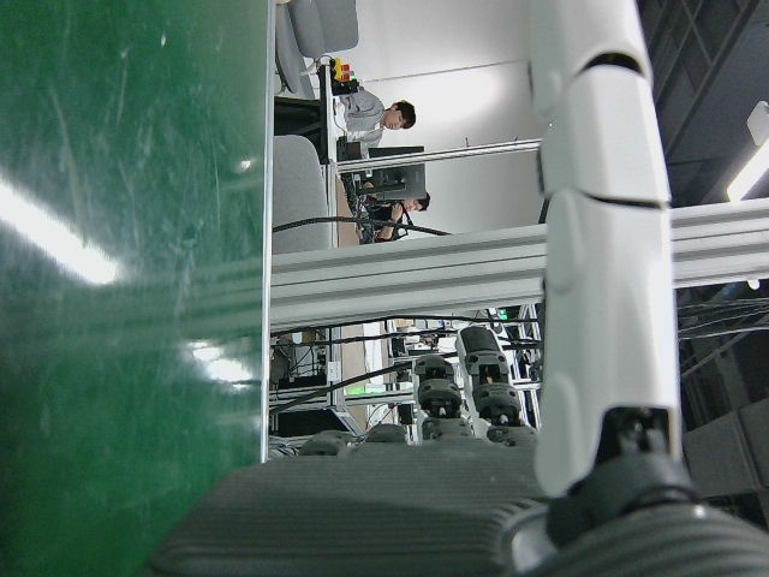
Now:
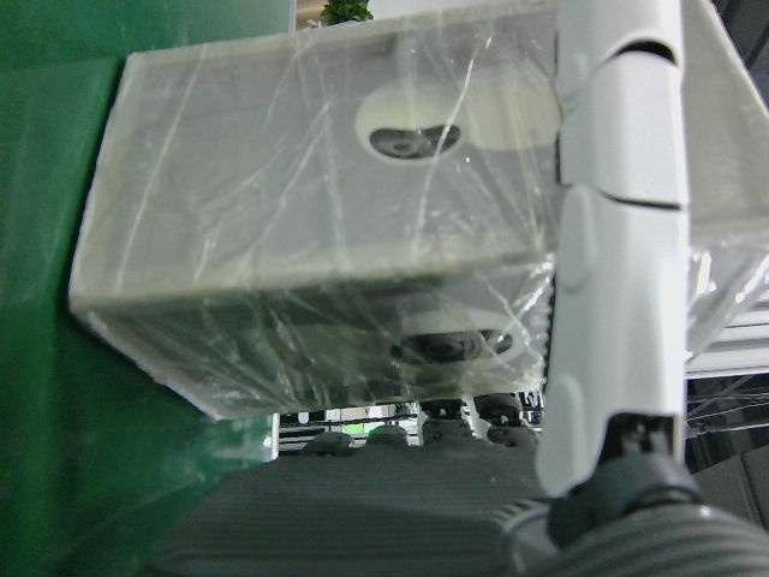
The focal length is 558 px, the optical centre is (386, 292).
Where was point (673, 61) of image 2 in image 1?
moved
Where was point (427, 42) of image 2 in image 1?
out of view
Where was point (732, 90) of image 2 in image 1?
out of view
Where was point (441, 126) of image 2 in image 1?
out of view
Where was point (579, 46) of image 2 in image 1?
moved
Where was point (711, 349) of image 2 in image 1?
[684, 258]
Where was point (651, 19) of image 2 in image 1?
moved
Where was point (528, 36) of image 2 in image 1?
out of view
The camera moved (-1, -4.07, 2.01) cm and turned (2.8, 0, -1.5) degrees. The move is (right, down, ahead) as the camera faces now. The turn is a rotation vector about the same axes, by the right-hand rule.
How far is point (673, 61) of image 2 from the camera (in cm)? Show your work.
Match in image 1: it moved, so can't triangulate
Depth ≈ 7.7 cm
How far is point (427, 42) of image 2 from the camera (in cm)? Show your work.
Match in image 1: out of view, so can't triangulate
Depth ≈ 14.3 cm
